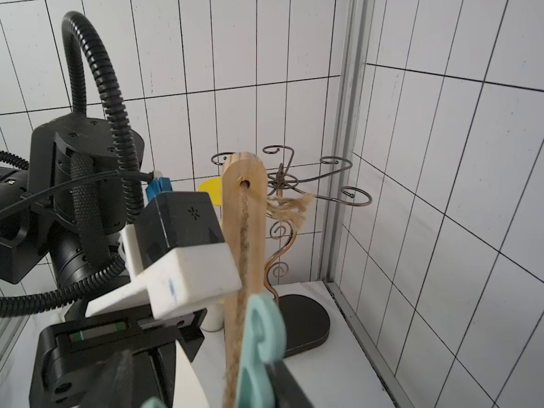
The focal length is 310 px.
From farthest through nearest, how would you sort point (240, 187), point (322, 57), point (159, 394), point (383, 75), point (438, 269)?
1. point (322, 57)
2. point (383, 75)
3. point (438, 269)
4. point (240, 187)
5. point (159, 394)

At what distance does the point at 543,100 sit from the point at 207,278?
1.235 feet

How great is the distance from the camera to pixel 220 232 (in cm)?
13.8

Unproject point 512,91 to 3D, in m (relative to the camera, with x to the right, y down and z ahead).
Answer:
(0.235, -0.108, 0.382)

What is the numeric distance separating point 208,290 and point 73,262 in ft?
0.43

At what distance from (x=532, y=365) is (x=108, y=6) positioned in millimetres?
708

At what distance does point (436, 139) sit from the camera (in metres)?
0.48

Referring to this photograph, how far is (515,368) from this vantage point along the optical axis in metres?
0.41

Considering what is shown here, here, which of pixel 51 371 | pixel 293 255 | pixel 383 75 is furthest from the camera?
pixel 293 255

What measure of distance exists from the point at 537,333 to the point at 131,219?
421mm

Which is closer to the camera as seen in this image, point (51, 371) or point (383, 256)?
point (51, 371)

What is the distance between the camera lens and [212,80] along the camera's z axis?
568mm

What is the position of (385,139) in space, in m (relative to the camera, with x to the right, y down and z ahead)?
(0.183, -0.104, 0.590)

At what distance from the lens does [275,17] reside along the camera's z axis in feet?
1.83

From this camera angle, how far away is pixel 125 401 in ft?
0.25

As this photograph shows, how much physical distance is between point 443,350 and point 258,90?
1.582 feet

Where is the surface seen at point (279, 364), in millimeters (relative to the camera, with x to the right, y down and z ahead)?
(1, 42, 91)

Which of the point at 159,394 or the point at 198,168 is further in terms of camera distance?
the point at 198,168

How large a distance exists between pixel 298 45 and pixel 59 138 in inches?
20.62

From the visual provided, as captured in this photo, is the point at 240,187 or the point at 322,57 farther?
the point at 322,57

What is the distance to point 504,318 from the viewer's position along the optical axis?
420 mm

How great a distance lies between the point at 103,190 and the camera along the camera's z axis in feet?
0.57

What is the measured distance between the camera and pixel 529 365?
40.0 centimetres
